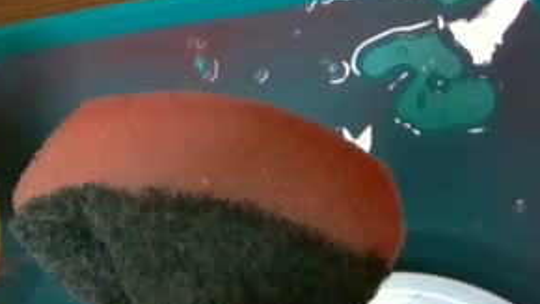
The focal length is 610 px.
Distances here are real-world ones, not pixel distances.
| range pixel x=418, y=247 to pixel x=6, y=193 | 0.257m. |
| farther item, pixel x=298, y=159 vs pixel x=265, y=94 | Pixel x=265, y=94. |
| viewer distance to pixel x=488, y=101 | 0.302m. |
| Euclidean distance pixel x=298, y=159 to pixel x=265, y=94 | 0.250m. |
| depth at pixel x=25, y=99 | 0.371m. |
